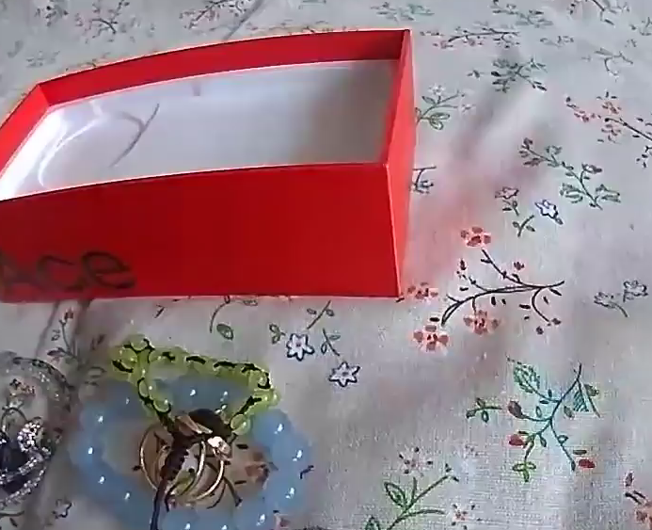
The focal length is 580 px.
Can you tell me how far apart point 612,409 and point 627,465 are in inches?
0.75

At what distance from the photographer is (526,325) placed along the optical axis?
0.187 meters

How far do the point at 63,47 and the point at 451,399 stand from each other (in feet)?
1.466

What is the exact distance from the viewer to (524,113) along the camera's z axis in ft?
0.867

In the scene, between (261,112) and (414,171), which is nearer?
(261,112)

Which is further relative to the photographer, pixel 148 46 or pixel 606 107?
pixel 148 46

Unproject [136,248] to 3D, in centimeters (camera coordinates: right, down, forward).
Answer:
(-6.5, -0.8, 19.4)

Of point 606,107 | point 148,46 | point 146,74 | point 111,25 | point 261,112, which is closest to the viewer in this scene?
point 261,112

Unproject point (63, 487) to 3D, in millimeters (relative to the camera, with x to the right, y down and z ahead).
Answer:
(-88, 67, 166)

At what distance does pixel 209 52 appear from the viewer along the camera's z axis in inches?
9.20

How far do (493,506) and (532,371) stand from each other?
4.7cm

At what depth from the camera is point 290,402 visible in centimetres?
17.9

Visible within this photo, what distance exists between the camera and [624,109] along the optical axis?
0.872 ft

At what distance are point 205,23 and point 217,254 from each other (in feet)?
0.986

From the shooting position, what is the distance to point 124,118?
246 millimetres

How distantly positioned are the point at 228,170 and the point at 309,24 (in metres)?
0.235

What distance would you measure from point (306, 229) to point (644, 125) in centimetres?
19.2

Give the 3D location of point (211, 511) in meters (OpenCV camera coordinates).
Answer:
(-0.035, 0.070, 0.155)

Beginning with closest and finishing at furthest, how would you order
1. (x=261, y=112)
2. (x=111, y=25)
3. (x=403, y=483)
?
(x=403, y=483), (x=261, y=112), (x=111, y=25)

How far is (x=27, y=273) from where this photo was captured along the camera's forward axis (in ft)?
0.707

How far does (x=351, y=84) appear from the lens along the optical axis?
0.219 meters

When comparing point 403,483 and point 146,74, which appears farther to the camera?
point 146,74

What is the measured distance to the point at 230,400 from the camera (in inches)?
6.99
